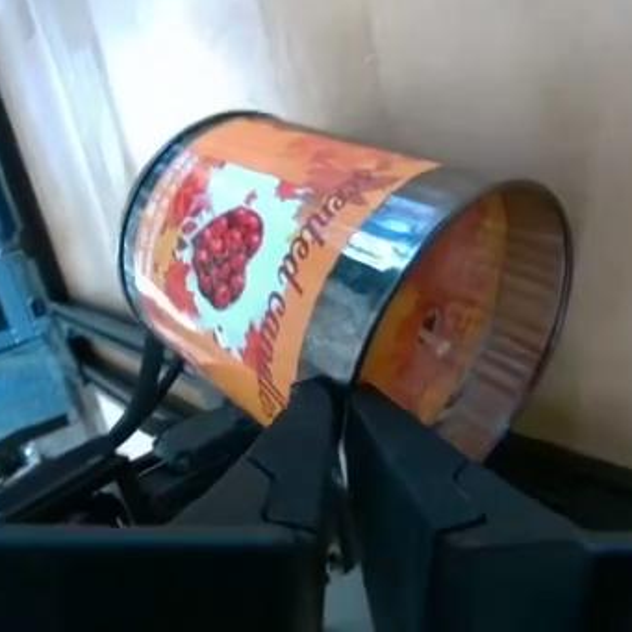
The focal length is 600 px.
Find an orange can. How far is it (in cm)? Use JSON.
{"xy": [328, 260], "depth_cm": 11.1}
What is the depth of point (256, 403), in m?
0.127
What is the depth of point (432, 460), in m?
0.074
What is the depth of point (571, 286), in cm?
13.8
